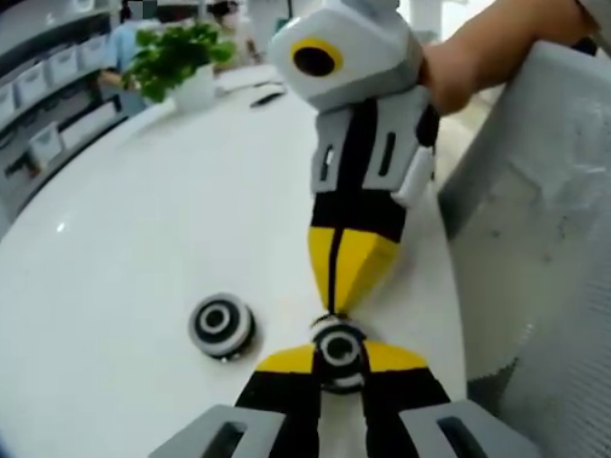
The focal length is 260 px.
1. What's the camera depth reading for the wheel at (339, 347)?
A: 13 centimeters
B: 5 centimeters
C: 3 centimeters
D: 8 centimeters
A
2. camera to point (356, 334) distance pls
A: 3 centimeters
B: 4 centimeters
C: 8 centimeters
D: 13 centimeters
D
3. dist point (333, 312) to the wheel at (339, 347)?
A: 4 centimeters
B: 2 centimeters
B
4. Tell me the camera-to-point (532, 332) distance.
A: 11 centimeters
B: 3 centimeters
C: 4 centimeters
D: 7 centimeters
A
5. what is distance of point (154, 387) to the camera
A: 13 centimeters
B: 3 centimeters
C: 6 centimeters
A
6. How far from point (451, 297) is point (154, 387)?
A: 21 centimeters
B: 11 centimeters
A
